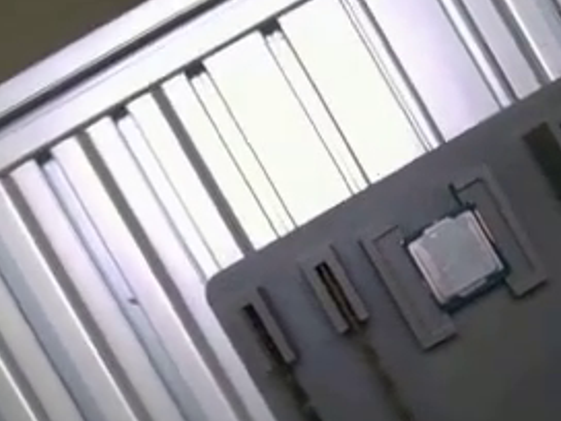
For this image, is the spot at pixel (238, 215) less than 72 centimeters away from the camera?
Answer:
yes
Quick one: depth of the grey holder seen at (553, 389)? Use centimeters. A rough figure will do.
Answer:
35
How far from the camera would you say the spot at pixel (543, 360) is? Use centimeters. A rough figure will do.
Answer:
36
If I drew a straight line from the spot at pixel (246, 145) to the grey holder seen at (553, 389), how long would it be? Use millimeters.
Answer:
178
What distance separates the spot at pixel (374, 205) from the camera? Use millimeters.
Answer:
365
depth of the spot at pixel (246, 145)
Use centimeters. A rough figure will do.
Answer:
38
